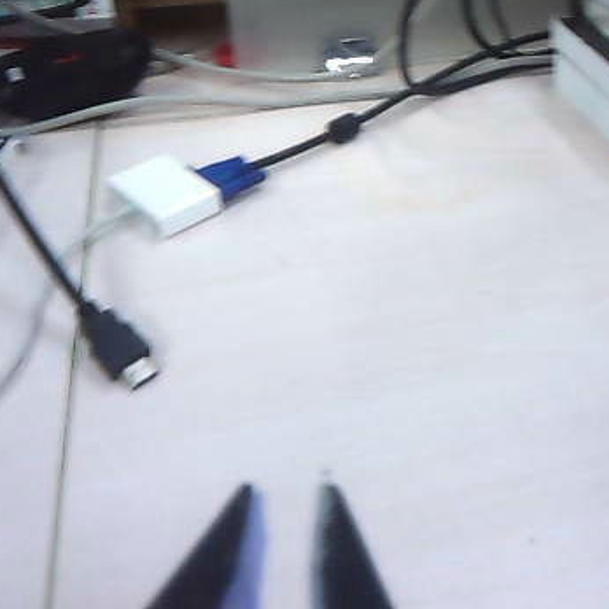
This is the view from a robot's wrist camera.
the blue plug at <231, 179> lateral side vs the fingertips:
left
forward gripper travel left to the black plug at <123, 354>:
7.8 in
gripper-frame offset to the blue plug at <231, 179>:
2.8 in left, then 5.4 in down, then 13.3 in forward
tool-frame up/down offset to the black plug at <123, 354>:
5.8 in down
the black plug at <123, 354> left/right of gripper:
left
